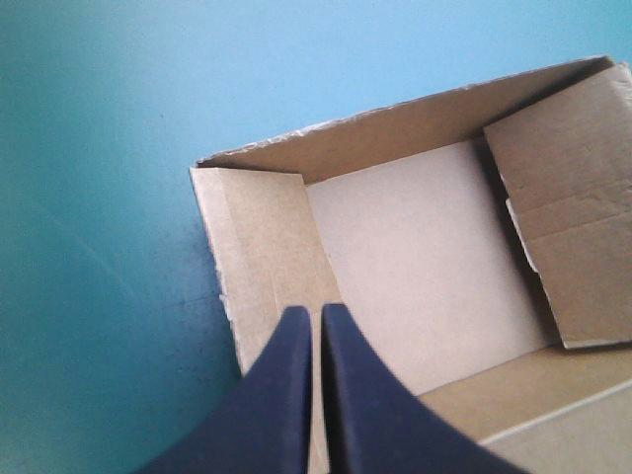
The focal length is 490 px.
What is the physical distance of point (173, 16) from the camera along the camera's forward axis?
39.8 cm

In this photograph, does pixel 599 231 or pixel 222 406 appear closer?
pixel 222 406

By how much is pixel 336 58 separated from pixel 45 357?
31.4 cm

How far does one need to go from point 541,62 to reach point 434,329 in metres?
0.263

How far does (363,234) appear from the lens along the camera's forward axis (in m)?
0.376

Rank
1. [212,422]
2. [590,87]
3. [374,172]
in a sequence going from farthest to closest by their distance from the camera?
[374,172] > [590,87] > [212,422]

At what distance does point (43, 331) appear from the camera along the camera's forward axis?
1.097 ft

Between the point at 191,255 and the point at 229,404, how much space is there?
0.295 m

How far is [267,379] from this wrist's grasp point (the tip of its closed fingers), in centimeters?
3.8

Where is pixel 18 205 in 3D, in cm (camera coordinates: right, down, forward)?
(-20.8, -0.5, 34.9)

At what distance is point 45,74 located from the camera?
372 millimetres

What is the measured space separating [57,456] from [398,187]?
30.2 centimetres

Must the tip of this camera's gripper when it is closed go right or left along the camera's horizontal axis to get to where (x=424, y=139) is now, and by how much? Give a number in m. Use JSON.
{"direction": "right", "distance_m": 0.080}

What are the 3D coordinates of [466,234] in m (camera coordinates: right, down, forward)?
(0.123, 0.017, 0.389)

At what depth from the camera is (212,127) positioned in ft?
1.261

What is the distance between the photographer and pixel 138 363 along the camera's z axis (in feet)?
1.113

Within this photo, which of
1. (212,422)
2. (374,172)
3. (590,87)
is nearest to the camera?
(212,422)

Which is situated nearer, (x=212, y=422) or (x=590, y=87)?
(x=212, y=422)

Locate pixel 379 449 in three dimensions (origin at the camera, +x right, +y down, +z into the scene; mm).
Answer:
(9, 30, 62)

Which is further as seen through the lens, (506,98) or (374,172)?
(374,172)

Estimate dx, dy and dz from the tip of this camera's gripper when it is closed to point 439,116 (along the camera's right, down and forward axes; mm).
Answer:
(78, -92, 184)

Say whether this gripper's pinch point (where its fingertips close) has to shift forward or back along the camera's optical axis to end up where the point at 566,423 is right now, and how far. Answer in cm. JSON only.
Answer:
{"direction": "forward", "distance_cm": 13.3}

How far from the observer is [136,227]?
1.177 ft

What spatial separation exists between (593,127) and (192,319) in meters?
0.295

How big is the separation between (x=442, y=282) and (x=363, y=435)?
32.6cm

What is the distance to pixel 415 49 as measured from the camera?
42.8 cm

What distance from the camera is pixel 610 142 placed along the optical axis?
0.301 metres
